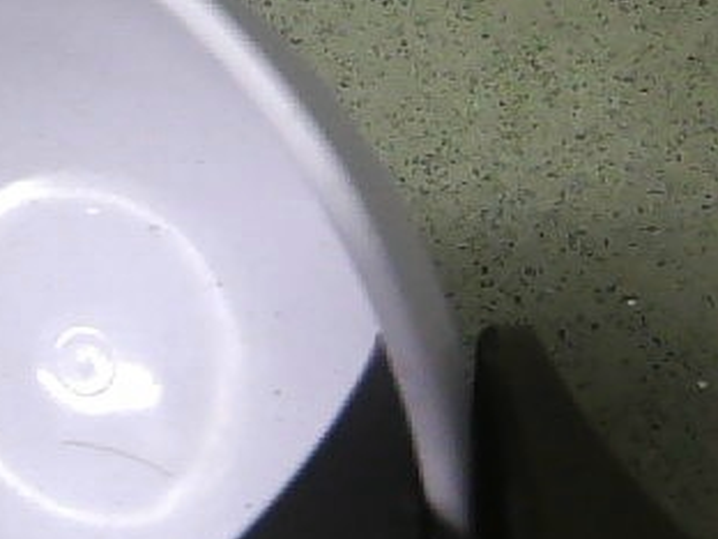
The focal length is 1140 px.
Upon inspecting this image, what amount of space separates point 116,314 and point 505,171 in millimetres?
241

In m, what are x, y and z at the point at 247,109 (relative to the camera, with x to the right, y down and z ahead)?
(-0.014, -0.020, 0.142)

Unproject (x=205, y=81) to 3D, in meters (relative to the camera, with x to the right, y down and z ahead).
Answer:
(-0.019, -0.024, 0.144)

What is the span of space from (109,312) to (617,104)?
0.267m

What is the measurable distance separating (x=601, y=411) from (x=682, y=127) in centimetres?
10.4

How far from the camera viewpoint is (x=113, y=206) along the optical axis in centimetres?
16.7

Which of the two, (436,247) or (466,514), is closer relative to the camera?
(466,514)

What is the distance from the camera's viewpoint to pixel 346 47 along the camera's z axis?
0.409 meters

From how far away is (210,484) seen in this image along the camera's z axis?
16.9 centimetres

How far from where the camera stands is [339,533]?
8.2 cm

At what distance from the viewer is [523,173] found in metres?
0.393

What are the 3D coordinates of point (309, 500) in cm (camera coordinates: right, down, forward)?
(-0.3, 1.7, 8.6)

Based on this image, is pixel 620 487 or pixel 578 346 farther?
pixel 578 346

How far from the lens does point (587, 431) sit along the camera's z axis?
0.315ft

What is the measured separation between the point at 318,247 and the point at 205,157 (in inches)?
0.80

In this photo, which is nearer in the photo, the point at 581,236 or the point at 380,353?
the point at 380,353

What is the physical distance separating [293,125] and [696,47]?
336 mm

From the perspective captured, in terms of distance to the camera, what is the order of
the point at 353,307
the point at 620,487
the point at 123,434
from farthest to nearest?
the point at 123,434 → the point at 353,307 → the point at 620,487

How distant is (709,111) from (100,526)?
0.942 feet

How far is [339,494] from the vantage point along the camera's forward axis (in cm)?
8.7

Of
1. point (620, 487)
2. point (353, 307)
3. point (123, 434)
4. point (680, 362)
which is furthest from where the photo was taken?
point (680, 362)

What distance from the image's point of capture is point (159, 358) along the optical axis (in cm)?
17.1

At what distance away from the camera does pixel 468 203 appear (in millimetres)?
391
